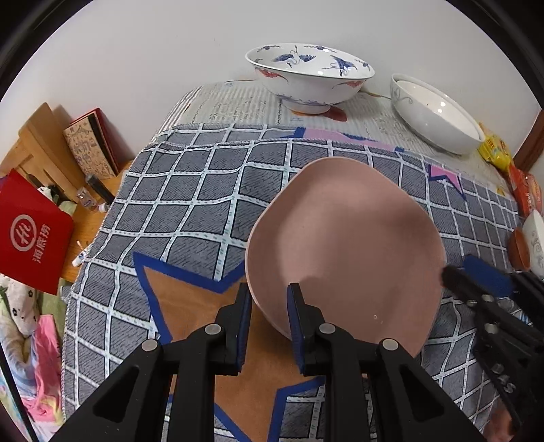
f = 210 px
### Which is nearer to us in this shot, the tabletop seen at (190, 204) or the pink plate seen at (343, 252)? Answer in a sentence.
Of the tabletop seen at (190, 204) and the pink plate seen at (343, 252), the camera is closer to the pink plate.

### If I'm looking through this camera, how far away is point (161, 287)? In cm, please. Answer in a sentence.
Relative to the camera, point (161, 287) sits at a depth of 13.6 centimetres.

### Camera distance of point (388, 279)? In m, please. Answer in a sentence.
Point (388, 279) appears at a camera distance of 0.141 metres.

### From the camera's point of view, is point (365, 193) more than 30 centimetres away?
No

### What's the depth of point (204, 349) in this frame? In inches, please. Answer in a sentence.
The z-distance from the camera to point (204, 349) is 2.6 inches.

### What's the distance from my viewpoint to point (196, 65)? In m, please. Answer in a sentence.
The distance between the lens and point (196, 65) is 0.290 metres.

